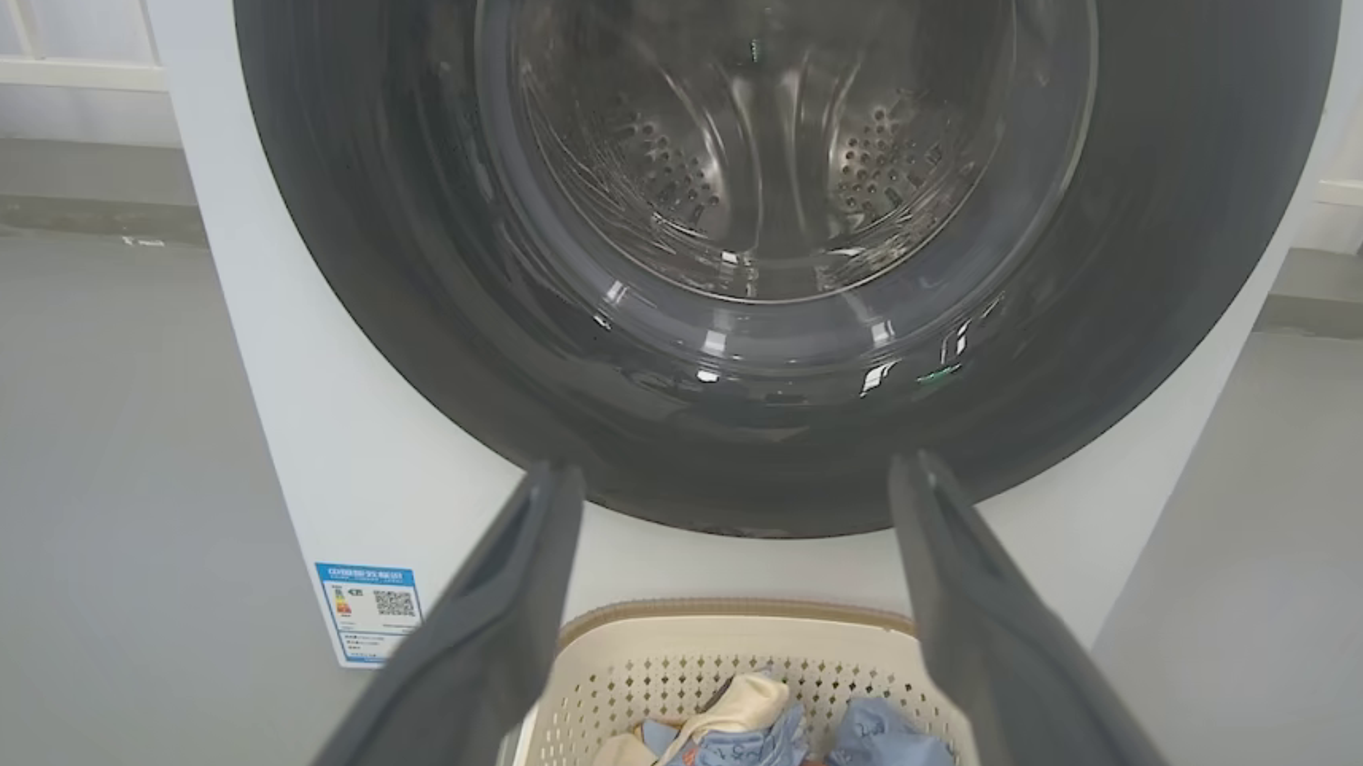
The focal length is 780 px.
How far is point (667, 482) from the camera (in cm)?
43.8
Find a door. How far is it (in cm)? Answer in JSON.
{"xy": [377, 148], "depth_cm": 35.5}
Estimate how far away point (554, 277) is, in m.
0.413
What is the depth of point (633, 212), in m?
0.433
